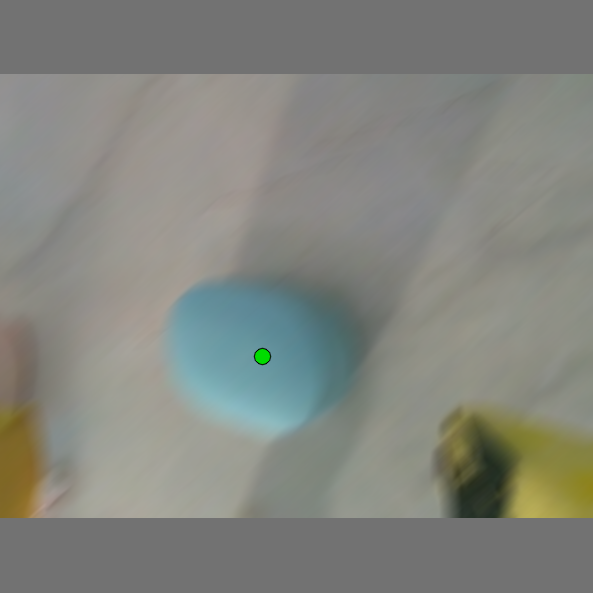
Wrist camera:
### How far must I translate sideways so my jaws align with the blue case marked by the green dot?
0.3 inches to the right.

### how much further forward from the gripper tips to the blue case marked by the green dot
Roughly 2.3 inches.

